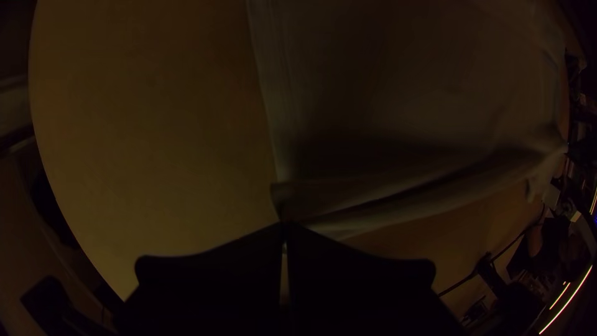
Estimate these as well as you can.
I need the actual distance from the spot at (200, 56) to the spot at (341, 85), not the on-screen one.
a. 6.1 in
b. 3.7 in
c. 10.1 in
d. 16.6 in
b
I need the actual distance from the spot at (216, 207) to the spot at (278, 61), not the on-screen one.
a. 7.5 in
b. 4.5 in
b
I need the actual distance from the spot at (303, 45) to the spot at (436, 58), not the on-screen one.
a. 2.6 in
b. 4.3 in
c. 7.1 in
b
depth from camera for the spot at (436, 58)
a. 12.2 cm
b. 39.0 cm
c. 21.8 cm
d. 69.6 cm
a
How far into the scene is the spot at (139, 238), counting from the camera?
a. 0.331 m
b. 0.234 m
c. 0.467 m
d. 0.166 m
d
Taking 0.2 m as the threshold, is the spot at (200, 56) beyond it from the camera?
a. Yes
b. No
b
